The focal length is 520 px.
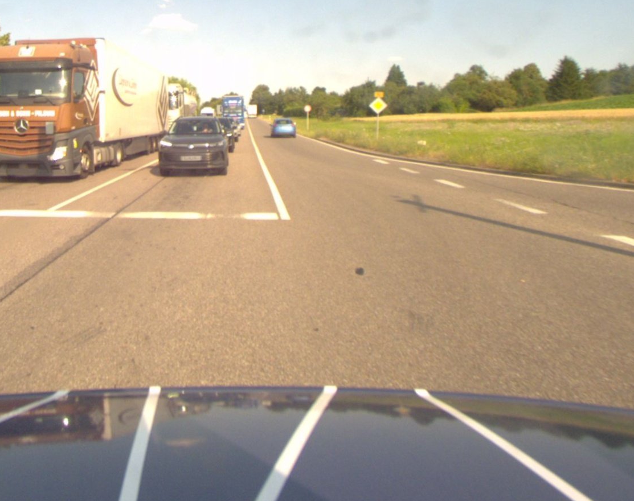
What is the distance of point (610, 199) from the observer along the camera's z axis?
1196 cm

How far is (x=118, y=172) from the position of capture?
15.0 metres

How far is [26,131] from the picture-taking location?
34.9 feet

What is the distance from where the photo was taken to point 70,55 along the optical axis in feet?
36.3

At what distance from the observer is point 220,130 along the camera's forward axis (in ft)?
49.0

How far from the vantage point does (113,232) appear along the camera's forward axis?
7292 millimetres

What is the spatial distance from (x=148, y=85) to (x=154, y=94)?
28.2 inches

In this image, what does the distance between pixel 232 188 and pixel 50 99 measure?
4.85m

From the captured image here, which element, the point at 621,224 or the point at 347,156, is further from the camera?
the point at 347,156

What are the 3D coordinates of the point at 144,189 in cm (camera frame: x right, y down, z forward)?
(-403, -129, 1181)

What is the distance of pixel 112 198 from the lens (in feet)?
33.8

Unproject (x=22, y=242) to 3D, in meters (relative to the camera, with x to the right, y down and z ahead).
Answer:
(-4.00, 0.03, 6.52)

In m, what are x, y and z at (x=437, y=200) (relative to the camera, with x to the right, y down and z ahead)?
(2.15, -1.03, 11.26)

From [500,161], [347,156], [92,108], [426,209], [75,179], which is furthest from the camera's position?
[347,156]

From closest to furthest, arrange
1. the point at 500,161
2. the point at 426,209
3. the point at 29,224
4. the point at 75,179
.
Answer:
the point at 29,224 < the point at 426,209 < the point at 75,179 < the point at 500,161

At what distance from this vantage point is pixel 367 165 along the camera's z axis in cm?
1802

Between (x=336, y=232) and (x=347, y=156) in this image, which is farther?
(x=347, y=156)

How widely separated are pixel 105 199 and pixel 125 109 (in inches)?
289

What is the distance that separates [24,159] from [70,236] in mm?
5499

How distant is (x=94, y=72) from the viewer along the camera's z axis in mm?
12643

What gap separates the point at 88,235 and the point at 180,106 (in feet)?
79.1

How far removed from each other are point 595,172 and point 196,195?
8801mm

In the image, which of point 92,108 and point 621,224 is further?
point 92,108
